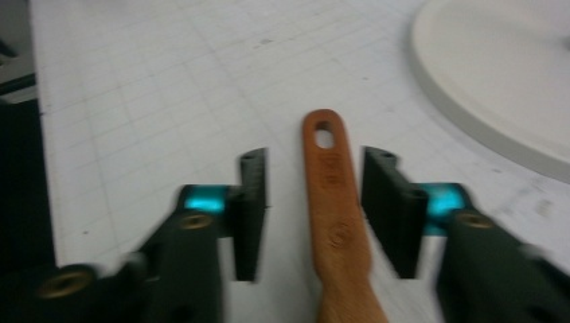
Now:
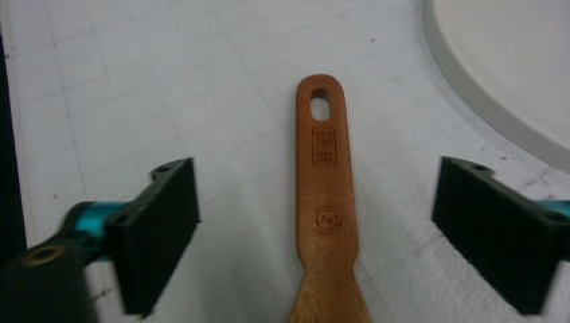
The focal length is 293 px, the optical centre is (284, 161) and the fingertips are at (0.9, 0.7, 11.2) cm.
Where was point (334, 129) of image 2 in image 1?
[338, 155]
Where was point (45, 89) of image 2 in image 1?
[76, 138]
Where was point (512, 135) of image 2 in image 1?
[502, 150]
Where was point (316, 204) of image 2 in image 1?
[328, 222]
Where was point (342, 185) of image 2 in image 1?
[350, 202]
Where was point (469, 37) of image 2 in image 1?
[449, 69]
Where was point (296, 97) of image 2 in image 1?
[302, 130]
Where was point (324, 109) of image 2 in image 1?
[328, 139]
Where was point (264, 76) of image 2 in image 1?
[271, 114]
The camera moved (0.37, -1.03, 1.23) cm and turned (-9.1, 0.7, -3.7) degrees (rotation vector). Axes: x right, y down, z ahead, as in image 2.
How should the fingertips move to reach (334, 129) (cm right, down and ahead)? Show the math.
In image 1: (338, 155)
Lens distortion: small
Corrected for the turn = (338, 155) rotated by (9.1, -0.7, 3.7) degrees = (337, 111)
Parallax in y = 111 − 129 = -18 px
Pixels from centre = 111 − 161 = -50 px
Depth = (focal length × move down − pixels from centre × move ahead) / parallax = (293 × (-1.03) − (-50) × 1.23) / (-18) = (-301.79 − (-61.5)) / (-18) = -240.29 / (-18) = 13.3 cm
Right of the camera = (x − centre x) × depth / focal length = (334 − 284) × 13.3 / 293 = 2.3 cm
Down from the camera = (y − centre y) × depth / focal length = (129 − 161) × 13.3 / 293 = -1.5 cm
From the fingertips = (right, down, depth) − fingertips = (2.3, -1.5, 13.3) − (0.9, 0.7, 11.2) = (1.4, -2.2, 2.1) cm
If I closed now, would that point be between the fingertips? no
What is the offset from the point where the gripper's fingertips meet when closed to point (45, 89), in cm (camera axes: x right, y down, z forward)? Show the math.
In image 1: (76, 138)
Lens distortion: small
Corrected for the turn = (76, 138) rotated by (9.1, -0.7, 3.7) degrees = (68, 76)
Parallax in x = 68 − 45 = 23 px
Pixels from centre = 68 − 284 = -216 px
Depth = (focal length × move right − pixels from centre × move ahead) / parallax = (293 × 0.37 − (-216) × 1.23) / 23 = (108.41 − (-265.68)) / 23 = 374.09 / 23 = 16.3 cm
Right of the camera ≈ -13.5 cm
Down from the camera ≈ -4.0 cm
From the fingertips = (right, down, depth) − fingertips = (-13.5, -4.0, 16.3) − (0.9, 0.7, 11.2) = (-14.4, -4.7, 5.1) cm
If I closed now, would that point be between the fingertips? no
